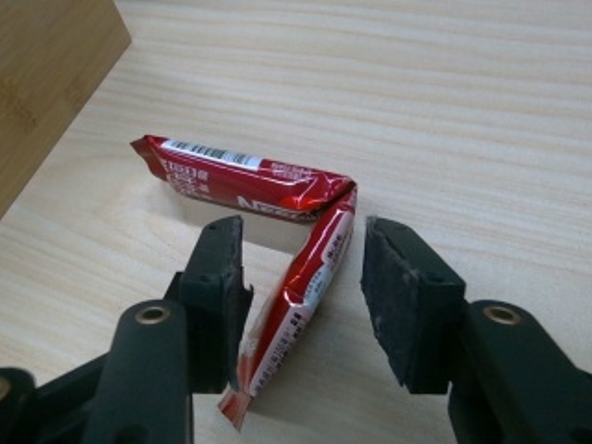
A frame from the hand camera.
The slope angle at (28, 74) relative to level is 89 degrees.
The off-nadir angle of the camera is 30 degrees.
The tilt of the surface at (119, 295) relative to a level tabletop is 0 degrees.
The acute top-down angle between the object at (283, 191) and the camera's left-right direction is 18 degrees.
